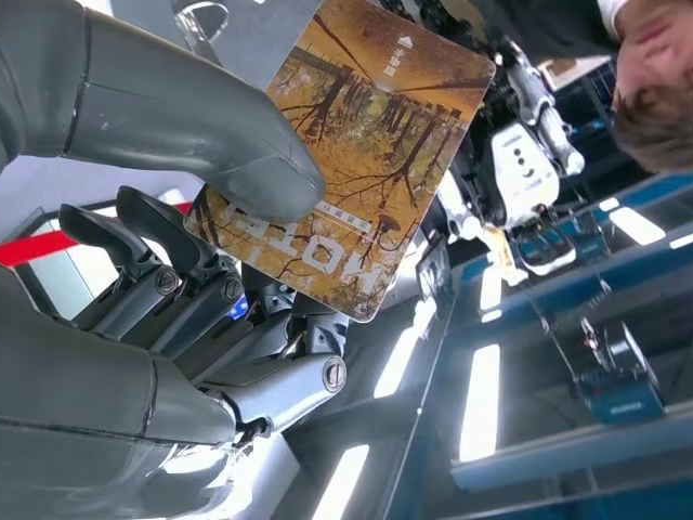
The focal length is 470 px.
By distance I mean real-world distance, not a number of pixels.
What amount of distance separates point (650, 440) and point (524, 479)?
1.881 ft

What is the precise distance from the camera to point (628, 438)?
7.052 ft

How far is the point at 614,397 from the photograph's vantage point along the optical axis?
2.017 metres

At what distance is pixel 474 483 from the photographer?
2.449 m

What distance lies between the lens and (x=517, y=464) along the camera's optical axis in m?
2.341

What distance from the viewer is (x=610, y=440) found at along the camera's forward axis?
2.170 metres

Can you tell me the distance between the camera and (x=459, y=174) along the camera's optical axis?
82.14 inches

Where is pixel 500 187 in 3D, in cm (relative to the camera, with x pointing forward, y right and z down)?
(198.8, 62.9, -29.6)

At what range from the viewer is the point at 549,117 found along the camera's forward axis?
84.36 inches

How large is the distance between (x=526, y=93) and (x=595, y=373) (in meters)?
1.247

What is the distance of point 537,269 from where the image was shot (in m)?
2.053

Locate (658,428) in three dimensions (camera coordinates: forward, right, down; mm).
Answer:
(2120, 1342, 729)

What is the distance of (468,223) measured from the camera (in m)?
1.981

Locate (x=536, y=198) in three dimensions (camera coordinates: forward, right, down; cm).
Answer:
(198.9, 77.2, -25.0)
